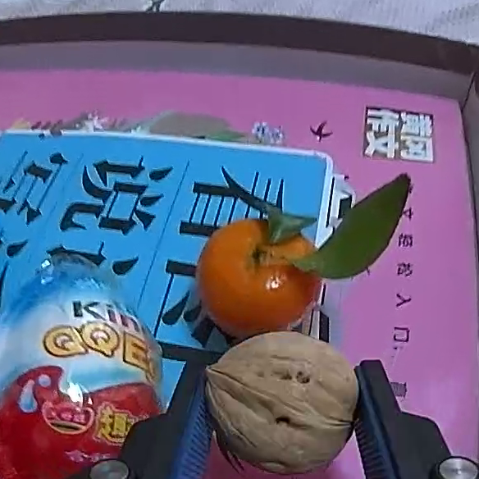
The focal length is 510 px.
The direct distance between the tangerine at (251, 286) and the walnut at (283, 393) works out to 4.7 centimetres.
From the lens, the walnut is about 10.1 centimetres away.
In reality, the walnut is 3.2 centimetres wide.
